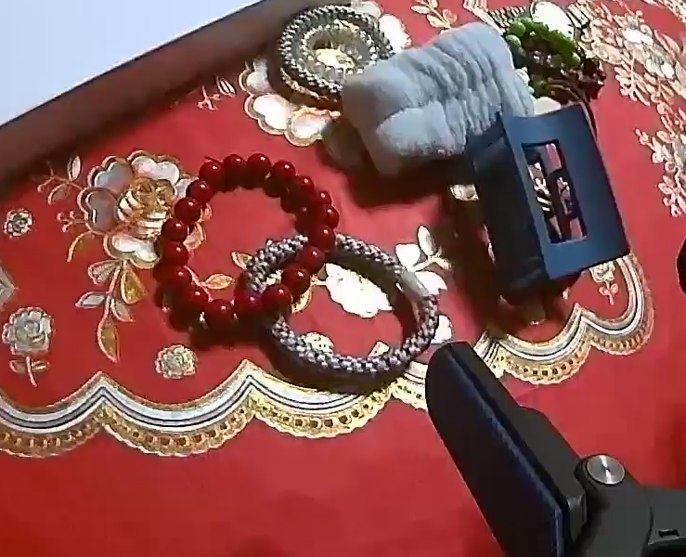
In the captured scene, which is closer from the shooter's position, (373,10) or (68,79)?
(68,79)

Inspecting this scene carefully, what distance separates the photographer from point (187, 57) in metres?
0.211

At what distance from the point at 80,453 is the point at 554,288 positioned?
18.6cm

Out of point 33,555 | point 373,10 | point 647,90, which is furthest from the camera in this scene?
point 647,90

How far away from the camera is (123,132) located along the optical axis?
0.208 meters

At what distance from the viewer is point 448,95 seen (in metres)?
0.220

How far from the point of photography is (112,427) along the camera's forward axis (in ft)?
0.520

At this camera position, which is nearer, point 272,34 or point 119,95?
point 119,95

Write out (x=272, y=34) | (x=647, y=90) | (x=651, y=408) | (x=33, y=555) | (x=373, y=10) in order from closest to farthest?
(x=33, y=555)
(x=651, y=408)
(x=272, y=34)
(x=373, y=10)
(x=647, y=90)

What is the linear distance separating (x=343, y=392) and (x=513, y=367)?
0.067m

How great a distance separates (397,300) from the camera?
205 mm

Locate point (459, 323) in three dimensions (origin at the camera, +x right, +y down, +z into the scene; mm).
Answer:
(43, 17, 208)

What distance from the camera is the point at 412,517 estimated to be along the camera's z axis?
0.562 feet

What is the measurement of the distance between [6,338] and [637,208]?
28.5cm

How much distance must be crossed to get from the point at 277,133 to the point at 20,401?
0.142 m

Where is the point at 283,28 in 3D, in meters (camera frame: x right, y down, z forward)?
(-0.024, -0.117, 0.250)

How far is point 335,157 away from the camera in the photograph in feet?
0.749

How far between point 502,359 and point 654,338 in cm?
8.7

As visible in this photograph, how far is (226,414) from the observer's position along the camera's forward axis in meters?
0.170

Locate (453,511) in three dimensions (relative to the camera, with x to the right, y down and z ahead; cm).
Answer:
(4.0, 7.6, 17.5)

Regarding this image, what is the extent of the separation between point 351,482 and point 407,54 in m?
0.160

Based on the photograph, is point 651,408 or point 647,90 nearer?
point 651,408

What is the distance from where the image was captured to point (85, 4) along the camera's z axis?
236 mm
